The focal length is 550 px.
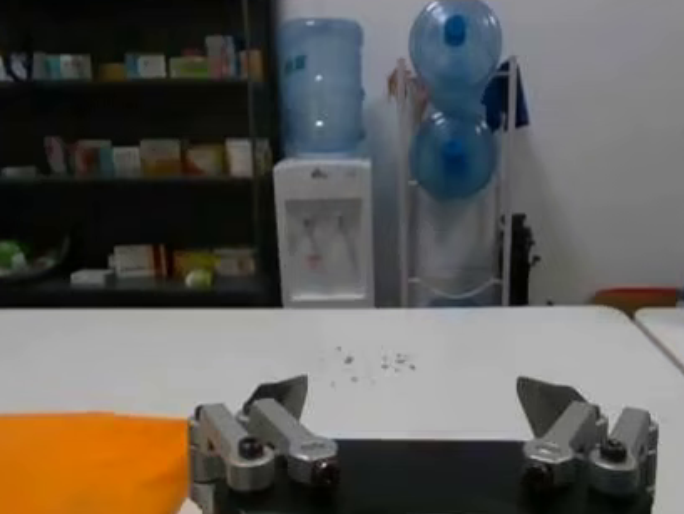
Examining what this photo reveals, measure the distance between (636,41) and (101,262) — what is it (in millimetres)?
2143

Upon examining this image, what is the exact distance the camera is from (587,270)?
80.49 inches

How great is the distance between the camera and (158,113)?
6.803 feet

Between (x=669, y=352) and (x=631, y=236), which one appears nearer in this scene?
(x=669, y=352)

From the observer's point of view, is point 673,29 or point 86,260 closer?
point 673,29

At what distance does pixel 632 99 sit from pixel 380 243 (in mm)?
1053

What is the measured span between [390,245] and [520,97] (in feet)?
2.412

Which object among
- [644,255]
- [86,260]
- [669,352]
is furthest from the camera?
[86,260]

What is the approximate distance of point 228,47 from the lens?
1878 millimetres

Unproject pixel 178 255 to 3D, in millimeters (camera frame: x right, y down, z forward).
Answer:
(-605, -6, 2096)

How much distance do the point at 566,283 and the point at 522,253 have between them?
0.888ft

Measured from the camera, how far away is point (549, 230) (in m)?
2.024

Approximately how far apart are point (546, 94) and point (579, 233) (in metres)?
0.533

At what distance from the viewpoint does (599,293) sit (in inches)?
80.40

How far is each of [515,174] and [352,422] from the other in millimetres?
1705

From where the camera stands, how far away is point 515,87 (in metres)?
1.587

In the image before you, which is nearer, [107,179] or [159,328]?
[159,328]

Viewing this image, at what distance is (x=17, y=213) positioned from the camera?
220.1 centimetres

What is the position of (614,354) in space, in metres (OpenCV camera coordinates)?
(0.293, 0.104, 0.564)

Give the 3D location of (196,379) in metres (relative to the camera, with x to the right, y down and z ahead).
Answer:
(-0.146, 0.124, 0.568)

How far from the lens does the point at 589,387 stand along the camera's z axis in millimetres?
503

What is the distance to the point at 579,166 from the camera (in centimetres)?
195.4

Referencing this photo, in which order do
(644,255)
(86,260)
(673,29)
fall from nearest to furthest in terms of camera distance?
(673,29) < (644,255) < (86,260)
